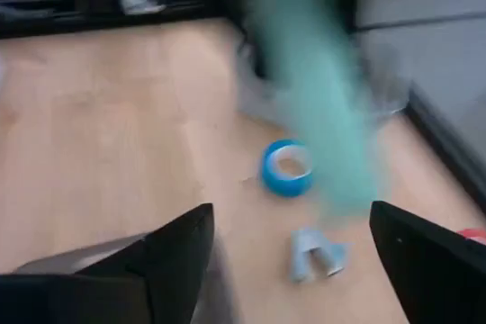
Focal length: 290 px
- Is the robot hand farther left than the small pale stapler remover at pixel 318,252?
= yes
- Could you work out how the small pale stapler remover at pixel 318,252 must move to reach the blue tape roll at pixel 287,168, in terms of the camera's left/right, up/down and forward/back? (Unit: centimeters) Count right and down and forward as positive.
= (-2.5, -8.1, +6.1)
